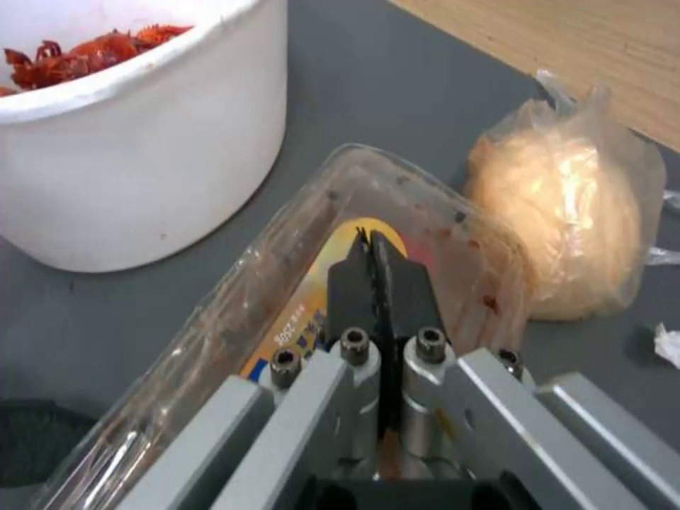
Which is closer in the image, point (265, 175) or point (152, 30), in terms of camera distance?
point (265, 175)

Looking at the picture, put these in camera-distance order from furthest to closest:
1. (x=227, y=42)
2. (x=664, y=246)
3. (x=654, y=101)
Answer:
(x=654, y=101)
(x=664, y=246)
(x=227, y=42)

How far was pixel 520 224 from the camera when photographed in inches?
6.18

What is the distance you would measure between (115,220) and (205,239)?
0.167 feet

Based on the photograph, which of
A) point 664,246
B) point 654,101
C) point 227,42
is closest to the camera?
point 227,42

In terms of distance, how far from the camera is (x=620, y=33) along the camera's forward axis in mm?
304

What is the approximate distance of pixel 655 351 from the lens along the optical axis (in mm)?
157

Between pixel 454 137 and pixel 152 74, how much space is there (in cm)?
18.7

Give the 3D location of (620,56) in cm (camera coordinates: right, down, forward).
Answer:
(23.5, -12.3, 28.6)

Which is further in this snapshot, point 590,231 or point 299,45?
point 299,45

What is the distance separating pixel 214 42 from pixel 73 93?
0.052 m

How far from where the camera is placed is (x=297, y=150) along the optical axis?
0.241 meters

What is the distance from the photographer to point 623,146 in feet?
0.484

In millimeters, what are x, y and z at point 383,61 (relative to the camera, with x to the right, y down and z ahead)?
(37, -122, 293)

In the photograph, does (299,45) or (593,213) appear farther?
(299,45)

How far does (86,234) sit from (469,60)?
0.936 ft

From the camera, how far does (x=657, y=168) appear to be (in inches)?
6.09

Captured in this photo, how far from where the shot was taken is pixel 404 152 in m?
0.234

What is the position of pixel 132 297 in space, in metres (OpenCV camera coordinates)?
(-0.116, 0.019, 0.191)

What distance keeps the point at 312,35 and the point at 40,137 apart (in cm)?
24.8

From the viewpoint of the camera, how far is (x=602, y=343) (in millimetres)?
160

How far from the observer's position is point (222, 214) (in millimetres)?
202

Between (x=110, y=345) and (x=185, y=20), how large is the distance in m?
0.211
